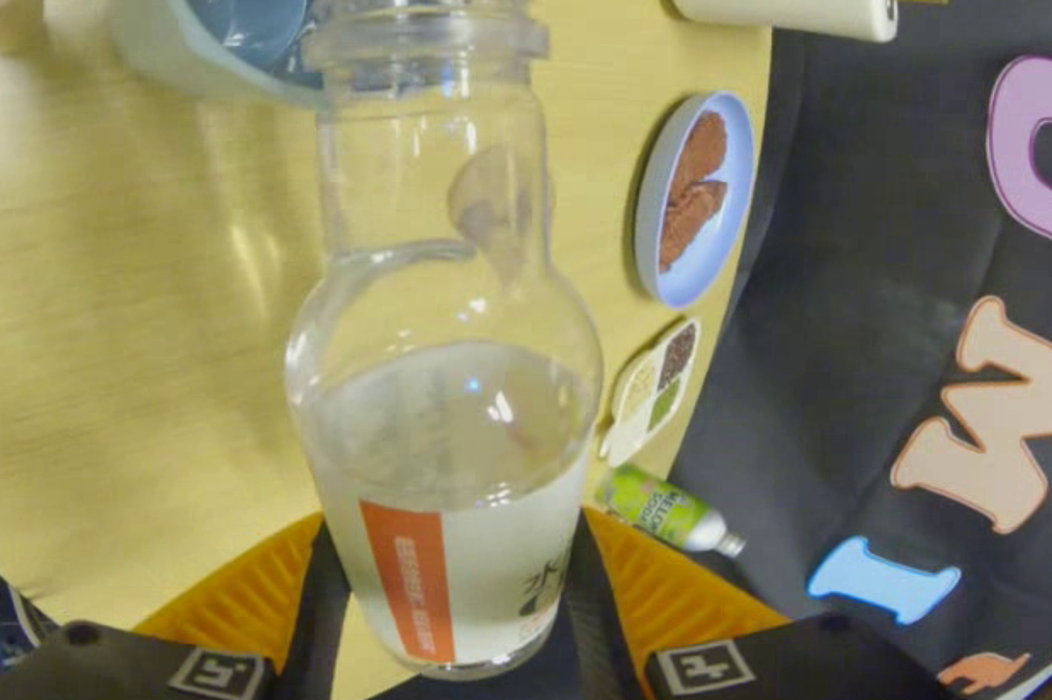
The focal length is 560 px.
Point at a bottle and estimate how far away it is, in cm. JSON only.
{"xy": [446, 347], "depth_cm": 8.6}
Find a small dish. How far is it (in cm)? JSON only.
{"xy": [673, 282], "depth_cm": 45.0}
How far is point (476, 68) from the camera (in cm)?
7.7
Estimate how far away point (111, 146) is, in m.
0.168
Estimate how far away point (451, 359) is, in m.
0.086
